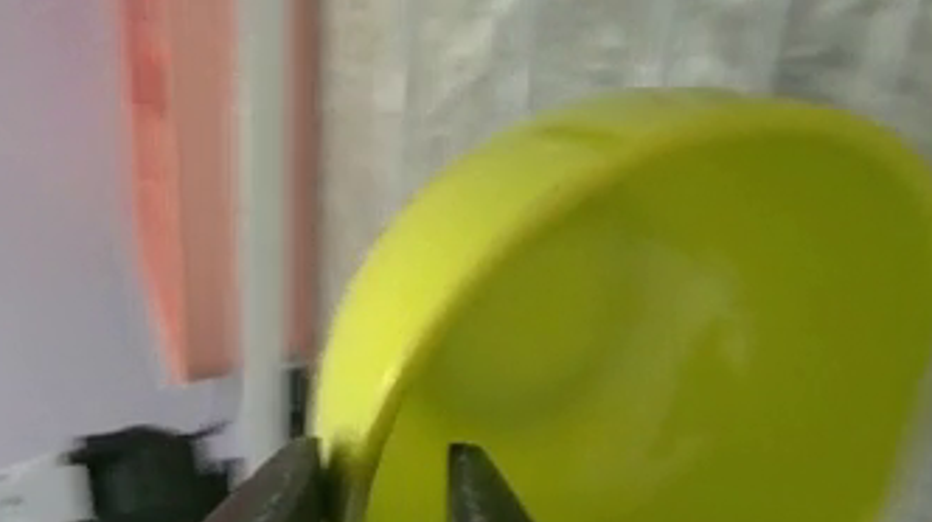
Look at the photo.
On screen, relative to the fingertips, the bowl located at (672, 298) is higher.
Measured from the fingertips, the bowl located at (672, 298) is 8 cm away.
